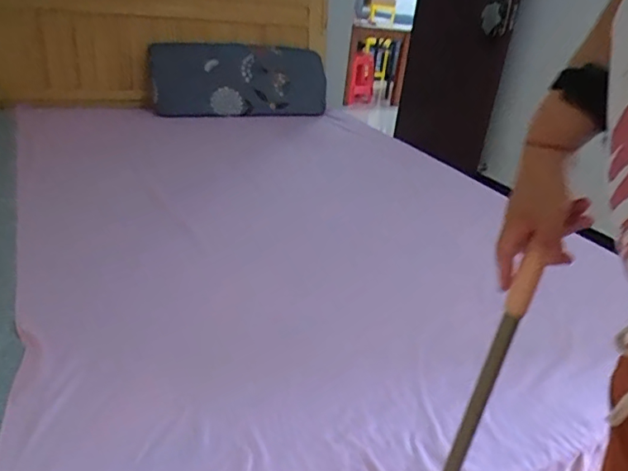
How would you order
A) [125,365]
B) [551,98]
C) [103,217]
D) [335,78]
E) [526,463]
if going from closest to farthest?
[551,98], [526,463], [103,217], [125,365], [335,78]

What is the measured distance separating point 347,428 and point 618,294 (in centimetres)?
46.5

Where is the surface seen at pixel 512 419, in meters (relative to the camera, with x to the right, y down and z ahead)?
(0.299, 0.276, 0.760)

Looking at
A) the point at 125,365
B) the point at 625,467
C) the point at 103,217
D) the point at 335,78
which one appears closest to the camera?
the point at 625,467

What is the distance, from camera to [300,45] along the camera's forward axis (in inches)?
77.22

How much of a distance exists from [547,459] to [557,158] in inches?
18.26

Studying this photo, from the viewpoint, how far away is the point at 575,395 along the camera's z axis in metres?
0.808

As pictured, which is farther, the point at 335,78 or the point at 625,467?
the point at 335,78

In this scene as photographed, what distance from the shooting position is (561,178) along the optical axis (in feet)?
1.517

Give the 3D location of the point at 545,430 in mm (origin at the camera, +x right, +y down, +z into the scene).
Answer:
(345, 289, 751)

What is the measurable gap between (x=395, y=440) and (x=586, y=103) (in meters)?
0.478

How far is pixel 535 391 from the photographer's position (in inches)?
31.87

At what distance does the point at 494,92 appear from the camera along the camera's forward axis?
270.4cm

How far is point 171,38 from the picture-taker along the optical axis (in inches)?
59.19

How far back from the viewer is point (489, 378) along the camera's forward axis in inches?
20.95

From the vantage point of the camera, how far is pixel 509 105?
2.694 m

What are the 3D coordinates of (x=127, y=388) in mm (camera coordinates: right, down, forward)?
(-577, 475, 1564)

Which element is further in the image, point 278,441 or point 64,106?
point 64,106

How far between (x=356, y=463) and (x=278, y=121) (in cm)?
144.1

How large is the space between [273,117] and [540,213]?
1.523m

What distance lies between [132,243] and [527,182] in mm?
1206

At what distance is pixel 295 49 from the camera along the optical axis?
1.962 meters

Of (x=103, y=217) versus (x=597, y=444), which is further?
(x=103, y=217)
